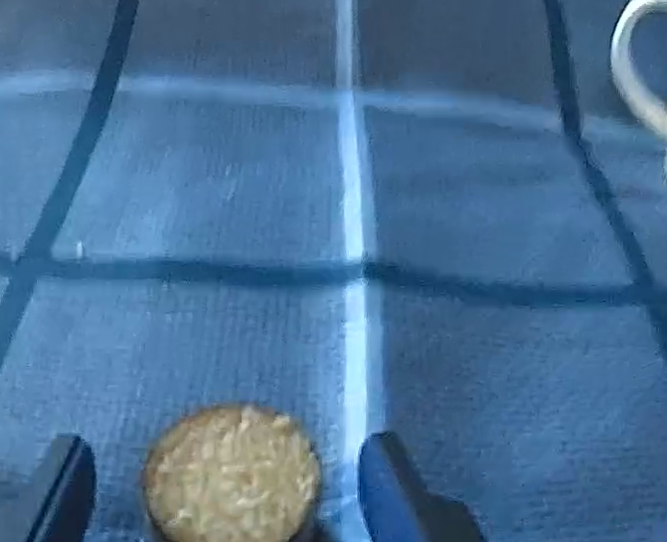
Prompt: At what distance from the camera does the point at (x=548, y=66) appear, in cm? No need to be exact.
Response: 27 centimetres.

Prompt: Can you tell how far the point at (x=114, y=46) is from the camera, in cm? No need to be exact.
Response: 25 centimetres.

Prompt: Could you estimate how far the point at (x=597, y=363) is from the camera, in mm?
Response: 168 millimetres.

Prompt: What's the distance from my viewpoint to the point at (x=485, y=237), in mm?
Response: 201 millimetres.

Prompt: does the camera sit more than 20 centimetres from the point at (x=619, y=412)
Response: No.

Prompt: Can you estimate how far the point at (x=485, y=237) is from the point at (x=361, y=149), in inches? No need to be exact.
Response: 2 inches.

